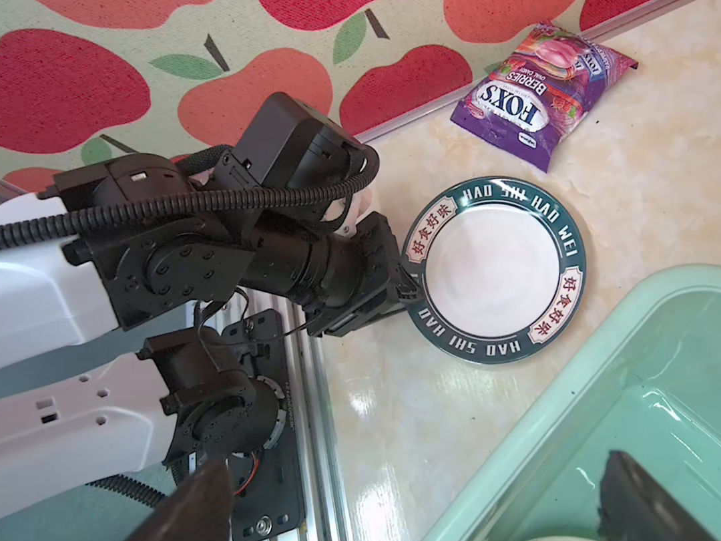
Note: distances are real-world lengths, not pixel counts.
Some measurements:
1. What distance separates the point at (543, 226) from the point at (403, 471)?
Approximately 0.255 m
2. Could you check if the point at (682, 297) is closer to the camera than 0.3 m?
Yep
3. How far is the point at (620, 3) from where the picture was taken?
Approximately 0.522 m
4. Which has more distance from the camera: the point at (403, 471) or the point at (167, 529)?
The point at (403, 471)
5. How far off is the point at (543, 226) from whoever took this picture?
Approximately 0.435 m
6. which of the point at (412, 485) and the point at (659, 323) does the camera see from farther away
The point at (412, 485)
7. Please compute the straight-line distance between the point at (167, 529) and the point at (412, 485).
Approximately 0.362 m
